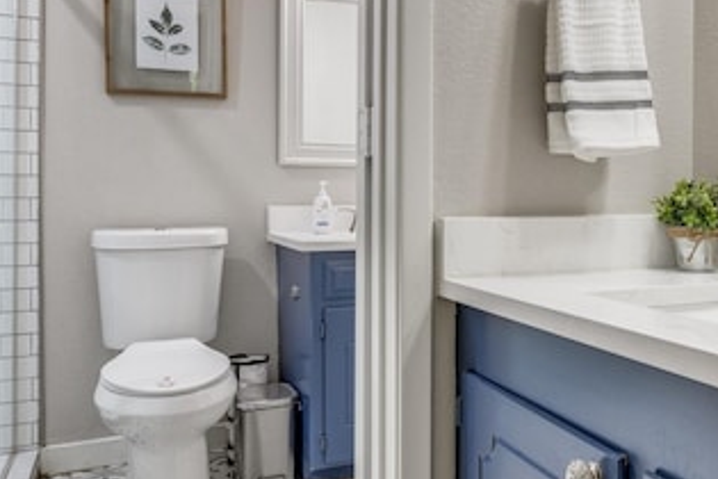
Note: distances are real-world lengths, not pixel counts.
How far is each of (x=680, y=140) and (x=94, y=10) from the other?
200cm

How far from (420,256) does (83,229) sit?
65.4 inches

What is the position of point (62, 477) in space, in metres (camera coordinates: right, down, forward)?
(-0.97, 0.79, 2.45)

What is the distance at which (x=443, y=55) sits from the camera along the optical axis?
1.14 metres

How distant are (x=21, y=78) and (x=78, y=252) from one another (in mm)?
602

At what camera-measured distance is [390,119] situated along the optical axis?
1.13m

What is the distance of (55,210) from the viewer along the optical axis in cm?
241

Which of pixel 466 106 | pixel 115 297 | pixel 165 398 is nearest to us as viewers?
pixel 466 106

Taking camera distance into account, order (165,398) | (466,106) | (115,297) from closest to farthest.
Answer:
(466,106)
(165,398)
(115,297)

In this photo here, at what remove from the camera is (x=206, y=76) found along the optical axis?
2514 mm

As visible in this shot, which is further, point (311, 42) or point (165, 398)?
point (311, 42)

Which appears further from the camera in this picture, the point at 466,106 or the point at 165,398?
the point at 165,398

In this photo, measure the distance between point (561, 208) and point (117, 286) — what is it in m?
1.59

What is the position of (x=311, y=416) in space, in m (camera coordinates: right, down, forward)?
(-0.14, 0.56, 2.23)

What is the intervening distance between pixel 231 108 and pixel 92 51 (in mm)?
489

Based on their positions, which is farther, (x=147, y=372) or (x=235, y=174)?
(x=235, y=174)

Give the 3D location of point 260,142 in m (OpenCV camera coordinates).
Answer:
(-0.36, -0.37, 2.58)

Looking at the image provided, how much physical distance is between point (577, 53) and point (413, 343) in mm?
580

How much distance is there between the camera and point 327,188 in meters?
2.61

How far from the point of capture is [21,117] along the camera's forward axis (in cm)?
236

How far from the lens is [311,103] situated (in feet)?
8.62

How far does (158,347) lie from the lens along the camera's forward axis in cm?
220

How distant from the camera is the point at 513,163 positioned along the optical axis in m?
1.20
